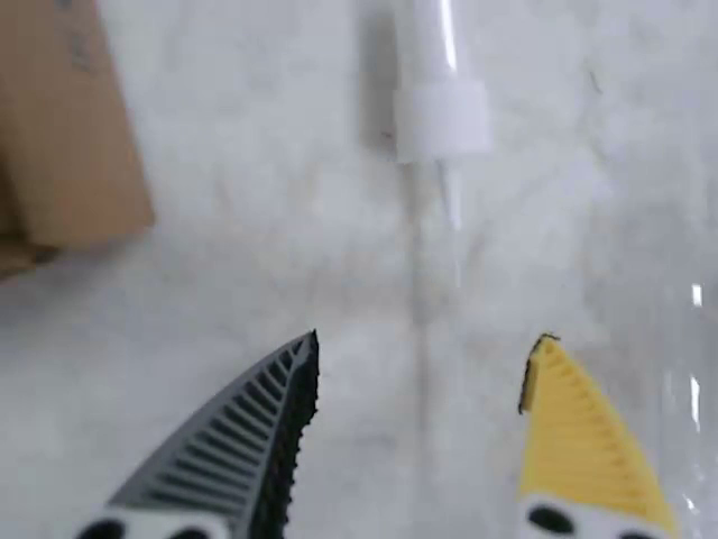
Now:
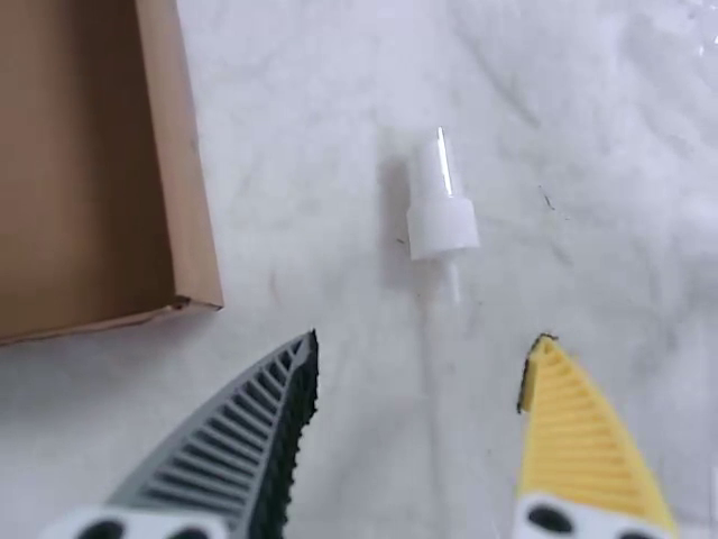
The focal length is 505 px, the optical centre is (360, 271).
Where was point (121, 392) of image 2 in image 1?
[45, 318]
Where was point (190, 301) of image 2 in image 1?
[52, 248]
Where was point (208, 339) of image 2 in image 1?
[142, 258]
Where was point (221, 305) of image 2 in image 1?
[152, 220]
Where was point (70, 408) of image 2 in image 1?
out of view
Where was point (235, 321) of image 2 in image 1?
[173, 237]
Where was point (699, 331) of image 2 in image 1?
out of view
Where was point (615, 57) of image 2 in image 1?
out of view
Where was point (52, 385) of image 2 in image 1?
out of view
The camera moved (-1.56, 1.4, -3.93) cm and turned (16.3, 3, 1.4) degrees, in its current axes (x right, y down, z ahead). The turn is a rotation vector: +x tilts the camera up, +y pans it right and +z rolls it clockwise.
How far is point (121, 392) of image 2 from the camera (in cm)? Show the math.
Match in image 1: (45, 318)
Lens distortion: small
With the camera's turn undone = (45, 318) rotated by (-16.3, -3, -1.4) degrees = (-16, 485)
Disparity in x = -16 - 121 = -137 px
Pixels from centre = -16 - 360 = -376 px
Depth = (focal length · move right - pixels from centre · move ahead) / disparity = (505 · (-1.56) - (-376) · (-3.93)) / (-137) = (-787.8 - 1477.68) / (-137) = -2265.48 / (-137) = 16.5 cm
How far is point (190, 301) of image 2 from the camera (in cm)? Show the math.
Match in image 1: (52, 248)
Lens distortion: small
With the camera's turn undone = (52, 248) rotated by (-16.3, -3, -1.4) degrees = (5, 404)
Disparity in x = 5 - 190 = -185 px
Pixels from centre = 5 - 360 = -355 px
Depth = (focal length · move right - pixels from centre · move ahead) / disparity = (505 · (-1.56) - (-355) · (-3.93)) / (-185) = (-787.8 - 1395.15) / (-185) = -2182.95 / (-185) = 11.8 cm
